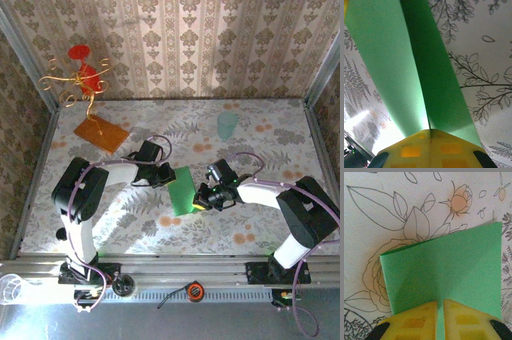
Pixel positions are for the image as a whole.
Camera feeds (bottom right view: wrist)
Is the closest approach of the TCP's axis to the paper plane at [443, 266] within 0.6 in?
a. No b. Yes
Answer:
a.
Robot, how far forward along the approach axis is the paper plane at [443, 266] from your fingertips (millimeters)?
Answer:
5 mm
